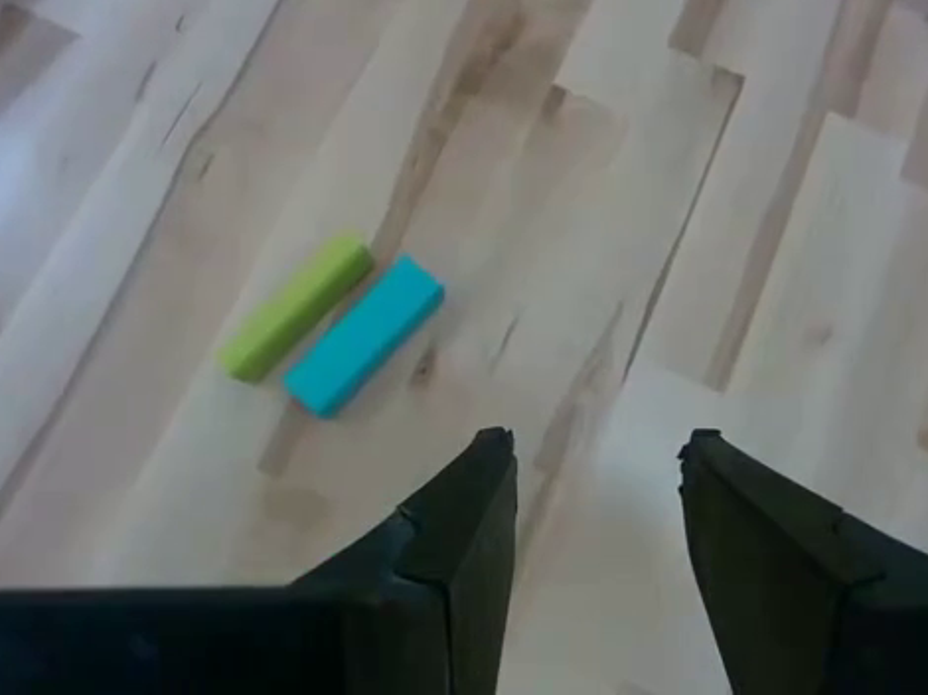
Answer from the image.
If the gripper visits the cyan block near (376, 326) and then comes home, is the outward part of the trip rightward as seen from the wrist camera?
no
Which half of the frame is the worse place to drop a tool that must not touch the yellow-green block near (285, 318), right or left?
left
